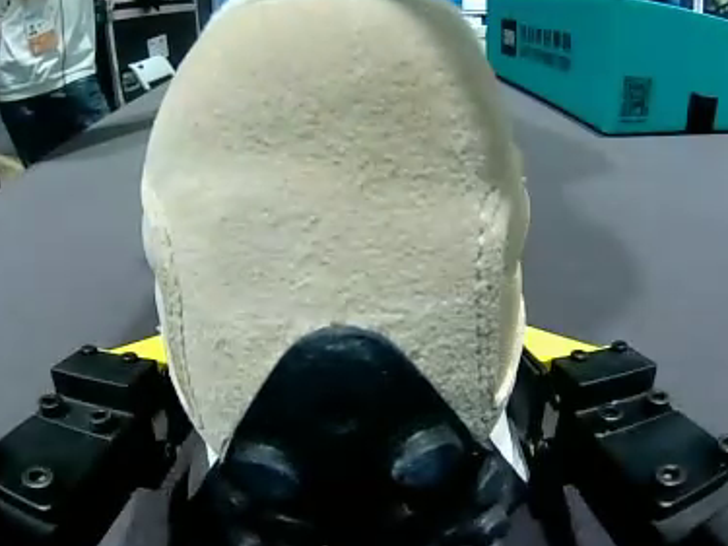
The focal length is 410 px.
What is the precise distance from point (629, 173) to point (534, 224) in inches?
4.99

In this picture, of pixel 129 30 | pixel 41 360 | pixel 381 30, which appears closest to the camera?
pixel 381 30

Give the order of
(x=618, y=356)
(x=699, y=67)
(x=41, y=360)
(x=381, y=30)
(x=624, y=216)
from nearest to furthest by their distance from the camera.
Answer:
(x=381, y=30), (x=618, y=356), (x=41, y=360), (x=624, y=216), (x=699, y=67)

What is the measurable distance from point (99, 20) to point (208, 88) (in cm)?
215.3

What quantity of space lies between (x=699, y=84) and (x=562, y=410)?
45.8cm

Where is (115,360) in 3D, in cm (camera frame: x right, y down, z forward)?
(-5.3, 2.2, 7.8)

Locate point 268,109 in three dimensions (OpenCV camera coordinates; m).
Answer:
(-0.015, -0.025, 0.059)

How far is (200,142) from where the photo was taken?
0.061 m

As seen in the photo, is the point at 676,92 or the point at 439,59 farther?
the point at 676,92

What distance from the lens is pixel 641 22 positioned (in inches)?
10.54

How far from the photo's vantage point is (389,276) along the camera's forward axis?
0.210ft

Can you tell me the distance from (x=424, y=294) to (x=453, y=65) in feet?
0.121

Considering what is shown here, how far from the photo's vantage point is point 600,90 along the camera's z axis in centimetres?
32.8

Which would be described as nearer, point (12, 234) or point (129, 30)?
point (12, 234)

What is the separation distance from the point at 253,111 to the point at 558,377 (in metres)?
0.078

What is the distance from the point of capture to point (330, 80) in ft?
0.190

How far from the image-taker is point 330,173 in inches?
2.42

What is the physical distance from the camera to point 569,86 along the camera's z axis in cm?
38.0

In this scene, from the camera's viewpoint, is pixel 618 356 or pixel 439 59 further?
pixel 618 356

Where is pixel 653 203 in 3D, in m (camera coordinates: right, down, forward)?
(0.199, -0.036, 0.230)

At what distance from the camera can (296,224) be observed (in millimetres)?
63

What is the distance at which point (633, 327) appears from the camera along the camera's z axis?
14.9 cm

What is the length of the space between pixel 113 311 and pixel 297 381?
155 mm
